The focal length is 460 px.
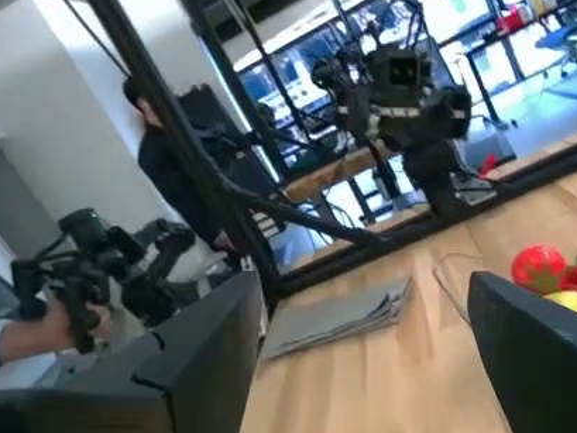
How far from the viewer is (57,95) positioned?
12.995ft

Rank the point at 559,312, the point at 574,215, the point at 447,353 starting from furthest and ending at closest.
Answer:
the point at 574,215
the point at 447,353
the point at 559,312

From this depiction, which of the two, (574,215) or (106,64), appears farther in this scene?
(106,64)

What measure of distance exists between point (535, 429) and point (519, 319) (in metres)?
0.02

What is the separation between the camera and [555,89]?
151.10 inches

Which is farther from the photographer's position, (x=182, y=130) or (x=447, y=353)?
(x=182, y=130)

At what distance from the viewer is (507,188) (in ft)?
2.54

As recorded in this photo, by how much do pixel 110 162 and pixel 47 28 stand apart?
114.5cm

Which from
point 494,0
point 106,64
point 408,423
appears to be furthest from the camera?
point 106,64

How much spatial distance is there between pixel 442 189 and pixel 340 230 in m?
0.20

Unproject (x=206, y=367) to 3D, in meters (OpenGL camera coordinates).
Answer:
(-0.012, -0.023, -0.070)

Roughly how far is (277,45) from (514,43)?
6.633 ft

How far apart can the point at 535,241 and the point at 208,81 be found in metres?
3.85

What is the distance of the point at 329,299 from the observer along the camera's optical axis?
0.77 m

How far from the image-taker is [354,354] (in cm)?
58.9

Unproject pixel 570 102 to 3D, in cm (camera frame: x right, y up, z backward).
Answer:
(222.2, 90.2, -340.2)

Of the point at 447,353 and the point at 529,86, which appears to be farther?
the point at 529,86

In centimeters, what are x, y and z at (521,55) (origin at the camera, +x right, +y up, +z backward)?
(200.6, 138.8, -376.4)

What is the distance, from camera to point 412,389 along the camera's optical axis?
1.540ft

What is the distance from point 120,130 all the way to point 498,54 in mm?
3288

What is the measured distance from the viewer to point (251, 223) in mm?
902

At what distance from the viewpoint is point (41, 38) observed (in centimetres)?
386.5

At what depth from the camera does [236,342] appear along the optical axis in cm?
8.5
